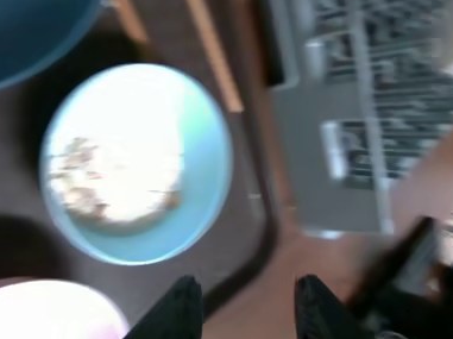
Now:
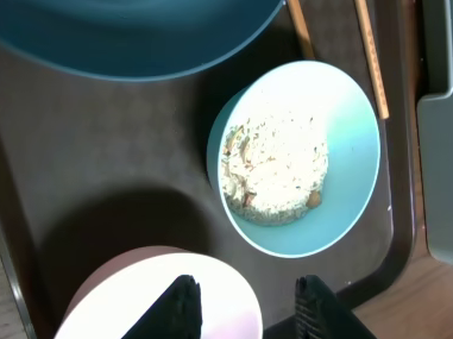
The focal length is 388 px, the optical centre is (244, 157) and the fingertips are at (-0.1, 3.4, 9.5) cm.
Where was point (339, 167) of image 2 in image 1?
[192, 165]
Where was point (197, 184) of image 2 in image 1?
[40, 205]
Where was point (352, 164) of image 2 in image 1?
[201, 162]
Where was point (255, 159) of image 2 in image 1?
[100, 170]
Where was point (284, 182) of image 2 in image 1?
[138, 188]
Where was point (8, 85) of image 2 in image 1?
out of view
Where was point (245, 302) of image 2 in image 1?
[103, 319]
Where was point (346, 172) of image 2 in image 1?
[198, 170]
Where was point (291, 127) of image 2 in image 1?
[137, 132]
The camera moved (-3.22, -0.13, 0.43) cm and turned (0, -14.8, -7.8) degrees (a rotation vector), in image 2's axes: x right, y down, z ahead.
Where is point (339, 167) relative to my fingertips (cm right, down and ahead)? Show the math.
Match in image 1: (192, 165)
Lens distortion: small
Without the rotation = (192, 165) rotated by (0, 14.8, 7.8) degrees = (292, 165)
Disparity in x = 292 − 339 = -47 px
Pixels from centre = 292 − 244 = 48 px
Depth = (focal length × move right − pixels from centre × move ahead) ÷ disparity = (388 × (-3.22) − 48 × 0.43) ÷ (-47) = (-1249.36 − 20.64) ÷ (-47) = -1270 ÷ (-47) = 27.0 cm
Right of the camera = (x − centre x) × depth ÷ focal length = (339 − 244) × 27.0 ÷ 388 = 6.6 cm
Down from the camera = (y − centre y) × depth ÷ focal length = (167 − 157) × 27.0 ÷ 388 = 0.7 cm
Offset = (right, down, depth) − fingertips = (6.6, 0.7, 27.0) − (-0.1, 3.4, 9.5) = (6.7, -2.7, 17.5) cm
Is that point where the fingertips would close? no
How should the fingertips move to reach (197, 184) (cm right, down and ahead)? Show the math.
Match in image 1: (40, 205)
Lens distortion: small
Without the rotation = (40, 205) rotated by (0, 14.8, 7.8) degrees = (151, 181)
Disparity in x = 151 − 197 = -46 px
Pixels from centre = 151 − 244 = -93 px
Depth = (focal length × move right − pixels from centre × move ahead) ÷ disparity = (388 × (-3.22) − (-93) × 0.43) ÷ (-46) = (-1249.36 − (-39.99)) ÷ (-46) = -1209.37 ÷ (-46) = 26.3 cm
Right of the camera = (x − centre x) × depth ÷ focal length = (197 − 244) × 26.3 ÷ 388 = -3.2 cm
Down from the camera = (y − centre y) × depth ÷ focal length = (184 − 157) × 26.3 ÷ 388 = 1.8 cm
Offset = (right, down, depth) − fingertips = (-3.2, 1.8, 26.3) − (-0.1, 3.4, 9.5) = (-3.1, -1.6, 16.8) cm
Is that point where the fingertips would close? no
